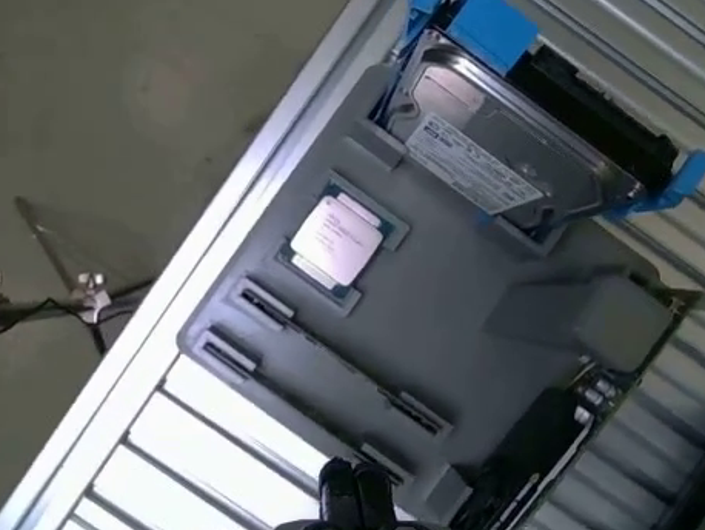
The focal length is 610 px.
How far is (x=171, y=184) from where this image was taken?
1234 millimetres

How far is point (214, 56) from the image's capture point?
4.143 ft

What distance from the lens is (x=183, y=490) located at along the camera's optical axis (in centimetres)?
35.1

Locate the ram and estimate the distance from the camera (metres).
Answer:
(559, 426), 0.294 metres

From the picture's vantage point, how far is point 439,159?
317mm

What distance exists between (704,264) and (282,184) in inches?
10.32

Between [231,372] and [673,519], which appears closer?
[231,372]

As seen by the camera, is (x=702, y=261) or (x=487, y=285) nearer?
(x=487, y=285)

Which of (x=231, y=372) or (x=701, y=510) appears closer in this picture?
(x=231, y=372)

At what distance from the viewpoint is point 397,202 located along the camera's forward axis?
1.184 feet

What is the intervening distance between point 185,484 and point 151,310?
0.354 ft

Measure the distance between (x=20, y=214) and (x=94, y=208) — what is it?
0.507 ft

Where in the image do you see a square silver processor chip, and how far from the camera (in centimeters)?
(337, 236), 34.4 centimeters

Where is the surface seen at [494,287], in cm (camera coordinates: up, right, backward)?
(-1.4, 8.3, -36.4)

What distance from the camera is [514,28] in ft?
0.706

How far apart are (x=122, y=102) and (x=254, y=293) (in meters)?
1.065

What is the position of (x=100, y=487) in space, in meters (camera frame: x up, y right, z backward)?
(-0.135, -0.153, -0.347)

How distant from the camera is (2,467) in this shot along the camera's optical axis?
1169mm

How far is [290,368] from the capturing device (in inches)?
13.68
